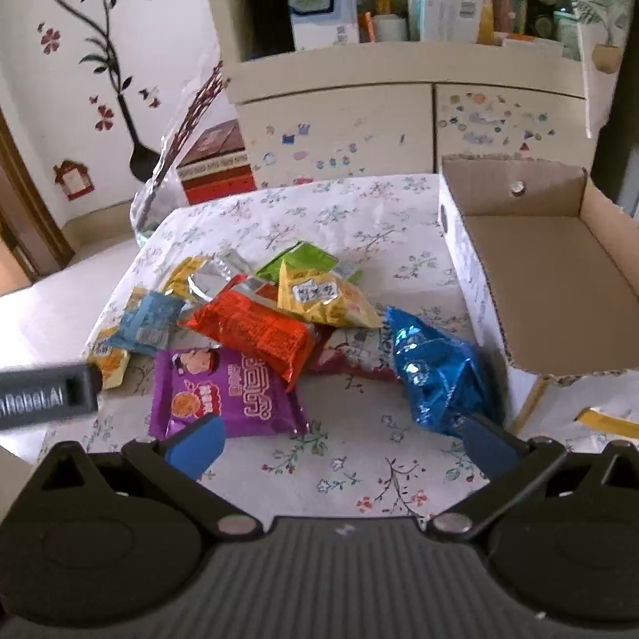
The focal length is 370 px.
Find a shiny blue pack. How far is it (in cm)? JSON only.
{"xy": [443, 373], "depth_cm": 20.6}
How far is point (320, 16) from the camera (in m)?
0.337
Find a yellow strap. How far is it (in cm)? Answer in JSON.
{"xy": [609, 424], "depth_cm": 18.2}
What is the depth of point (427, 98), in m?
0.405
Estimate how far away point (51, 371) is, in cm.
9.4
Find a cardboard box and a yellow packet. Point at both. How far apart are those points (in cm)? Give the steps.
Cardboard box: pixel (579, 316), depth ≈ 28.8 cm
Yellow packet: pixel (317, 296), depth ≈ 28.6 cm
Gap in the image plane ≈ 23.8 cm
Depth gap = 28.8 - 28.6 = 0.2 cm
Straight-line distance = sqrt(gap in the image plane^2 + depth gap^2) = sqrt(23.8^2 + 0.2^2) = 23.8 cm
